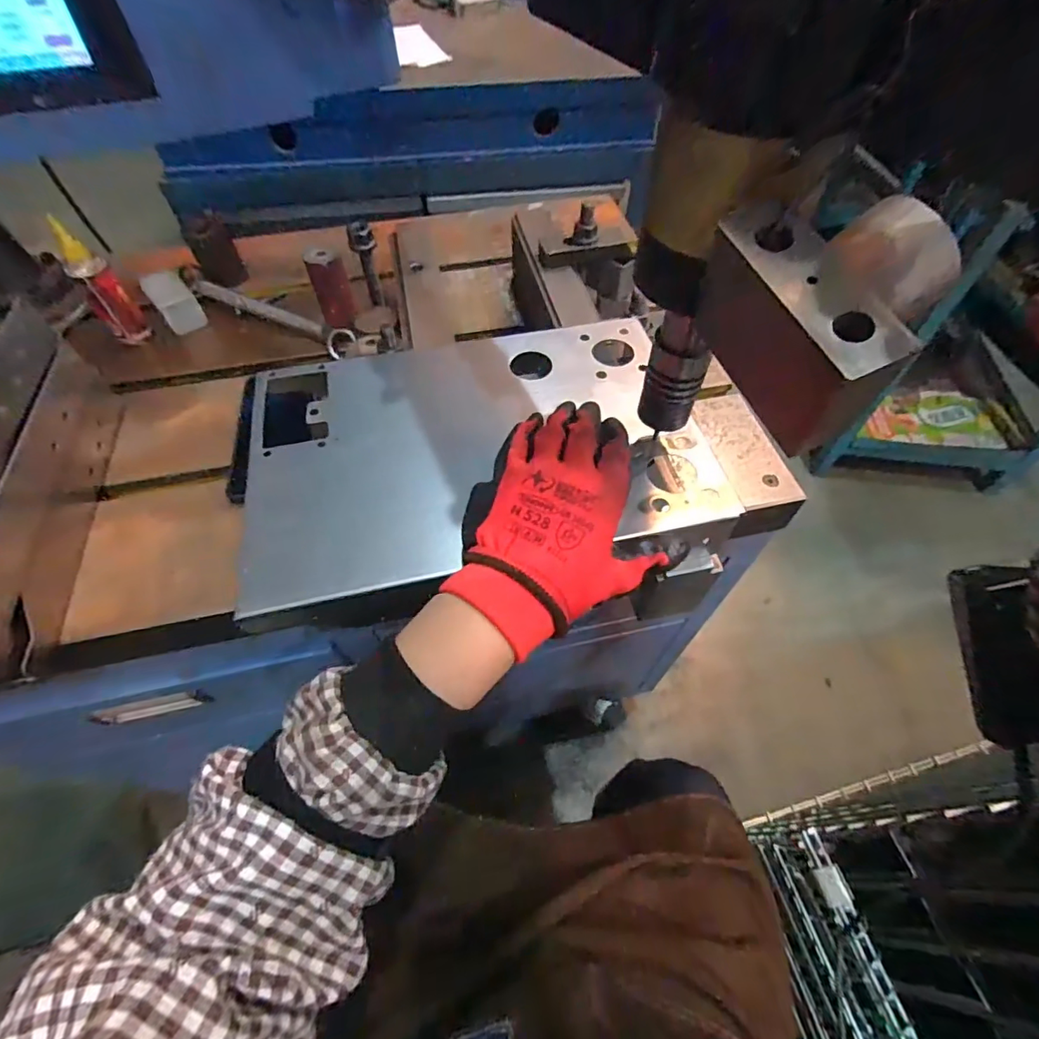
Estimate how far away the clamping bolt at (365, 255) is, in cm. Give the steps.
Opposite edges: (357, 221), (375, 306)
Real size ~ 8.7 cm
Size in the image = sqrt((375 - 357)**2 + (306 - 221)**2) = 87 px
Focal length ~ 500 px
Depth = focal length * real size / size in the image = 500 * 8.7 / 87 = 50.0 cm
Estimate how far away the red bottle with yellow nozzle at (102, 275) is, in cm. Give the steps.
Opposite edges: (48, 214), (141, 343)
Real size ~ 17.6 cm
Size in the image = sqrt((141 - 48)**2 + (343 - 214)**2) = 159 px
Depth = focal length * real size / size in the image = 500 * 17.6 / 159 = 55.3 cm
